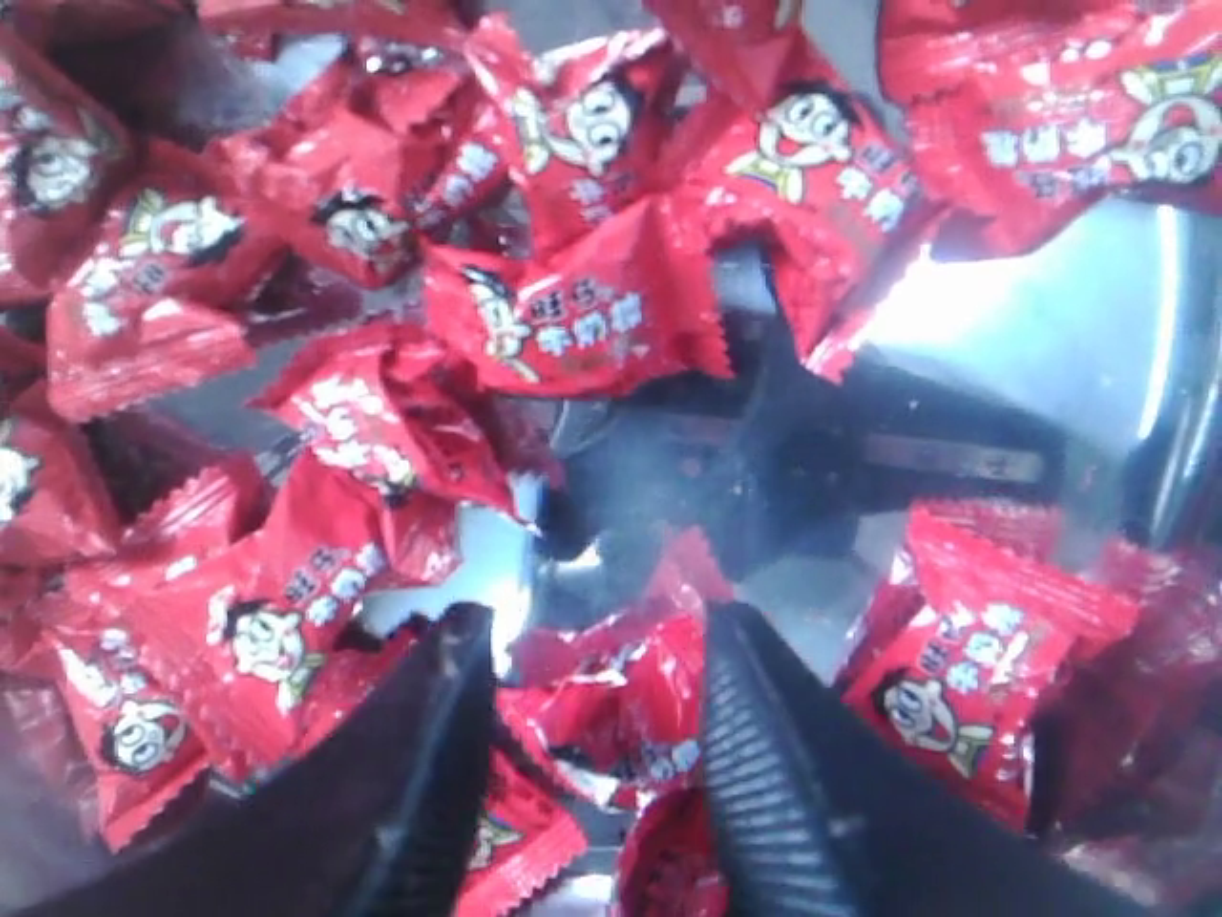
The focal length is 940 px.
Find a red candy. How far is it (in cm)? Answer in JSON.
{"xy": [608, 316], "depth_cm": 11.6}
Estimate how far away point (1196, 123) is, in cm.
10.2
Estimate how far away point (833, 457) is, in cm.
13.6
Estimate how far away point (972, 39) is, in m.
0.11
